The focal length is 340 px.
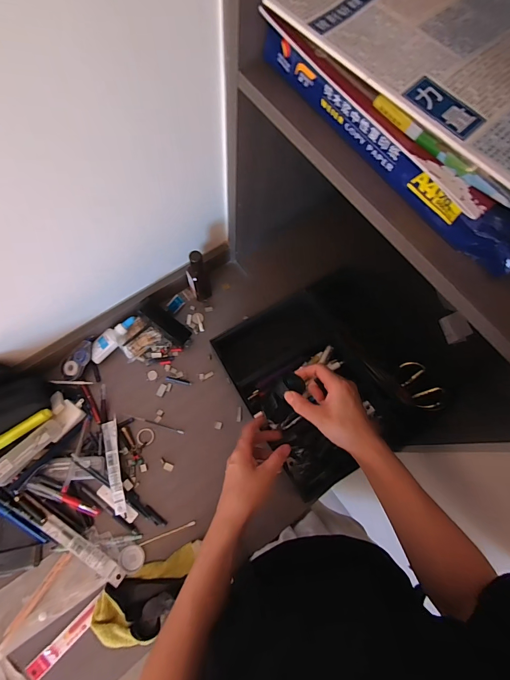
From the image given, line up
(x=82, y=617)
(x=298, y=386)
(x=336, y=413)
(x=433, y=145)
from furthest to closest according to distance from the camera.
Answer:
(x=82, y=617), (x=298, y=386), (x=336, y=413), (x=433, y=145)

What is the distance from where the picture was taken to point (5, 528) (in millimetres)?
530

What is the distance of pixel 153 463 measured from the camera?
1.955 feet

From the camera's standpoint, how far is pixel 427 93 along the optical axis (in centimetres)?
27.2

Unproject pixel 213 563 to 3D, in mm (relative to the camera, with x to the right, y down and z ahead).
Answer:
(-46, 250, 377)

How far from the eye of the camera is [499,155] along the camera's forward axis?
254 mm

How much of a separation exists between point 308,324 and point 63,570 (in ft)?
1.87

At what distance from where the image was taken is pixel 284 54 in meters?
0.34

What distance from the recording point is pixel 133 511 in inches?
22.14

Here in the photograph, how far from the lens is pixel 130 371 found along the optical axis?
2.115 feet

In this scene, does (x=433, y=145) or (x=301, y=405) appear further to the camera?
(x=301, y=405)

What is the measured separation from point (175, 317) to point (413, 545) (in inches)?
21.07

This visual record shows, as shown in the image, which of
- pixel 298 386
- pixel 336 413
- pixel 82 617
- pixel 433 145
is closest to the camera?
pixel 433 145

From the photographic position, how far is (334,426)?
0.41 m

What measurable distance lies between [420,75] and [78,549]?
73.1cm

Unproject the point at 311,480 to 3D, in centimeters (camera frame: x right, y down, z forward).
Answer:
(9.6, 23.8, 56.7)

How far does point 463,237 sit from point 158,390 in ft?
1.75

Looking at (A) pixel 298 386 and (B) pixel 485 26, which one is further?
(A) pixel 298 386

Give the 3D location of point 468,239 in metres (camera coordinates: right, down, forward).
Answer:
(0.186, -0.087, 0.292)

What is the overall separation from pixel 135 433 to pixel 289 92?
0.56 metres

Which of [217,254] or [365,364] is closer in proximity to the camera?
[365,364]

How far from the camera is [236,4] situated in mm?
315

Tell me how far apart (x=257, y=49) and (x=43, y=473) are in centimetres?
65.9
